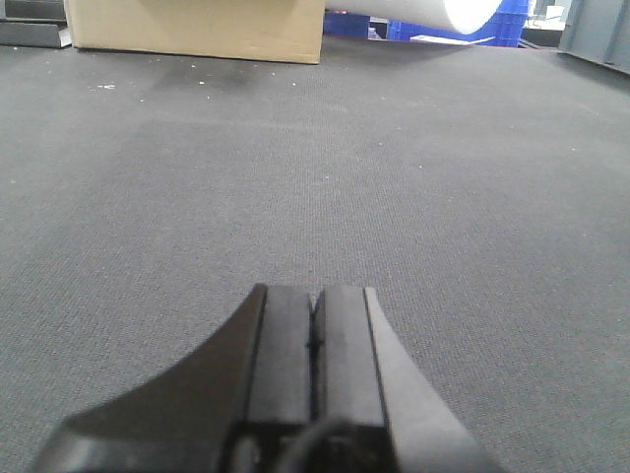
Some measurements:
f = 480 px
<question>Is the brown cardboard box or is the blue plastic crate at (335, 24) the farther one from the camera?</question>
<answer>the blue plastic crate</answer>
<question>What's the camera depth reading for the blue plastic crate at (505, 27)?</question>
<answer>152.6 cm</answer>
